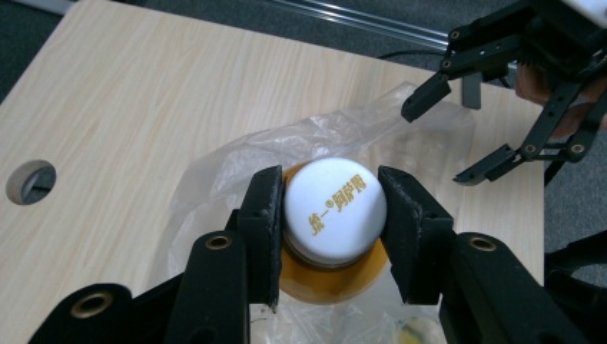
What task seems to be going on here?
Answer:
Gripping a bottle's cap, perhaps to open it
Please compare the spot at [226, 19] and the spot at [498, 162] and say which is nearer to the camera.
Answer:
spot at [498, 162]
depth from camera for the white cap at [334, 208]
In mm, please. No need to be exact.
Answer:
90
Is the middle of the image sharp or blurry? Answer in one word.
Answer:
Sharp
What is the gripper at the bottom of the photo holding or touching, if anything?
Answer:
It has its jaws around the white cap of a bottle.
Report the depth value at the spot at [146, 189]. In mm, please. No need to be exact.
Answer:
318
